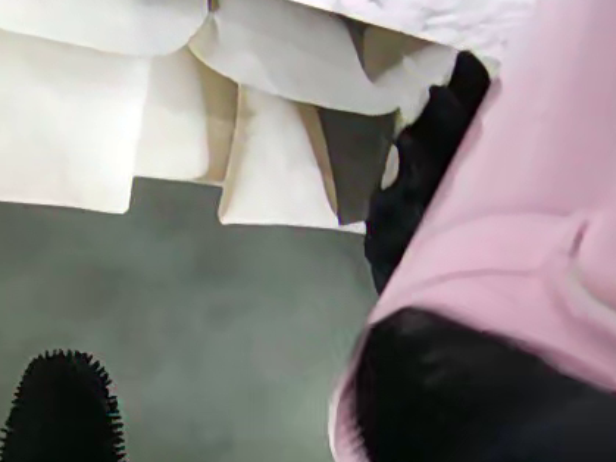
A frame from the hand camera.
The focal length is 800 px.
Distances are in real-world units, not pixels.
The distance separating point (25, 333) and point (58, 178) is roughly 14.4 centimetres.
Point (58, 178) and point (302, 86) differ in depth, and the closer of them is point (58, 178).
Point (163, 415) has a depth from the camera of 82.5 centimetres.
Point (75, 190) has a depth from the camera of 73.8 centimetres.
